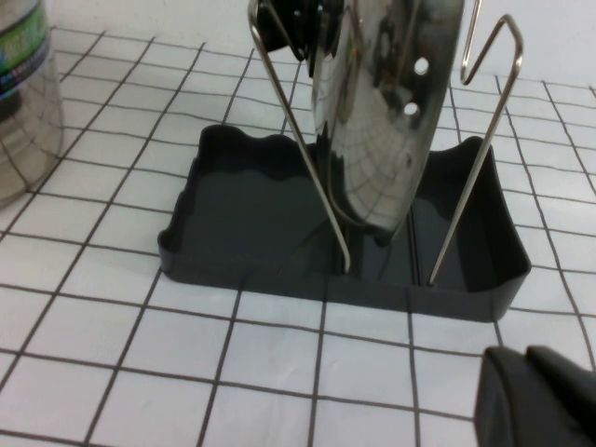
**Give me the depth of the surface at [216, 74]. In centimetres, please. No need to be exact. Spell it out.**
Fifty-two centimetres.

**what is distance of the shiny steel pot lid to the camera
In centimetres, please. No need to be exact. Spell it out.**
Twenty-two centimetres.

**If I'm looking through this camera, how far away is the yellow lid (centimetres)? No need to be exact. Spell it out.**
No yellow lid in view.

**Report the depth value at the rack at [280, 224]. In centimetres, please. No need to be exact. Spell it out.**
Thirty-eight centimetres.

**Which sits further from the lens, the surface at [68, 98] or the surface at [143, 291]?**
The surface at [68, 98].

